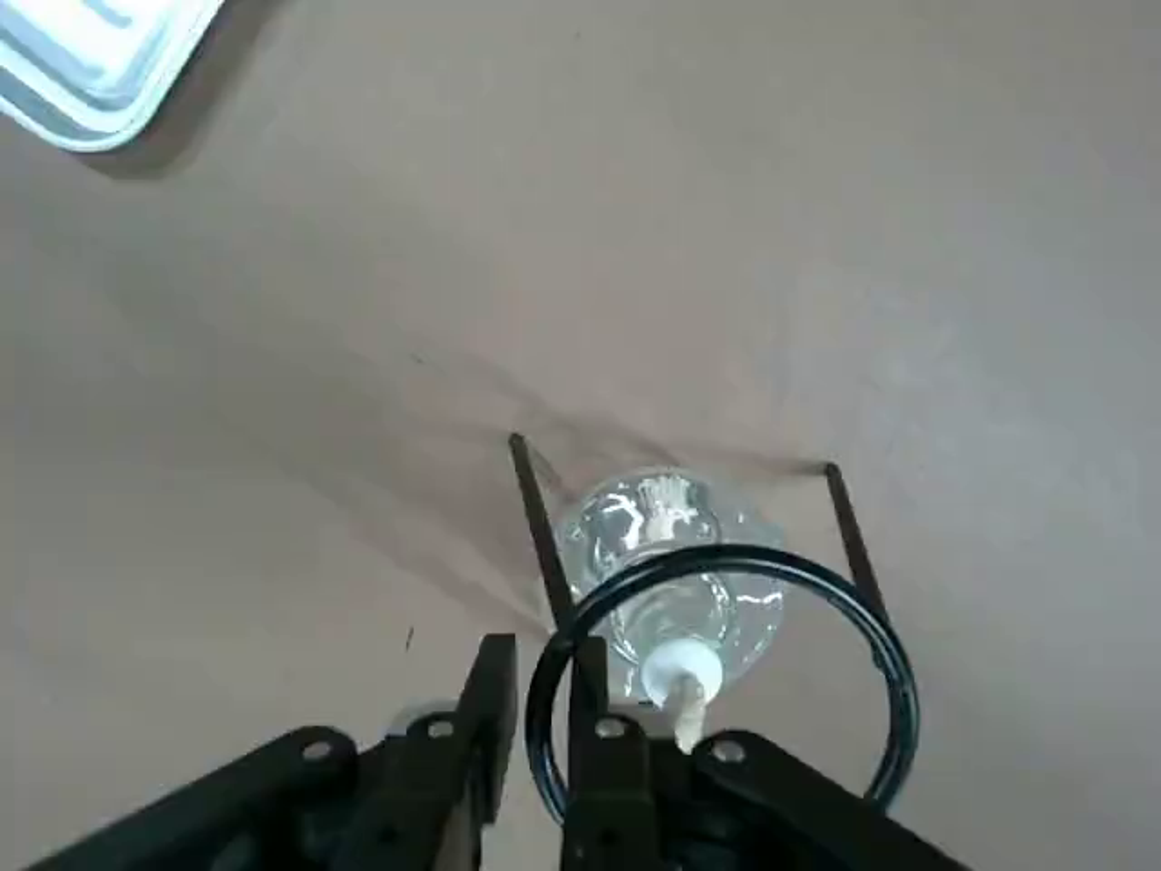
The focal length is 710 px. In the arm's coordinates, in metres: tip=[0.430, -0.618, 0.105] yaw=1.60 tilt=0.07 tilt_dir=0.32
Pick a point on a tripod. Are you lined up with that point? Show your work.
Tripod: pixel (726, 628)
Spot straight below the gripper: (546, 673)
Offset right in the image ≈ 0.051 m
Offset up in the image ≈ -0.013 m, after correcting for the viewing angle (in raw pixels, the point is above the landing spot)
Image right, in the arm's axes = (cos(yaw), sin(yaw)) = (cos(1.60), sin(1.60)) = (-0.029, 1.000)
Image up, in the arm's axes = (-sin(yaw), cos(yaw)) = (-1.000, -0.029)
Move = offset right · image right + offset up · image up = 0.051 · (-0.029, 1.000) + (-0.013) · (-1.000, -0.029) = (0.012, 0.051) m
New position = tip + move = (0.430, -0.618) + (0.012, 0.051) = (0.442, -0.567) m
Length of the move = √(0.012² + 0.051²) = 0.052 m
Lined up (within 0.02 m)? 0.052 ≥ 0.02, so no
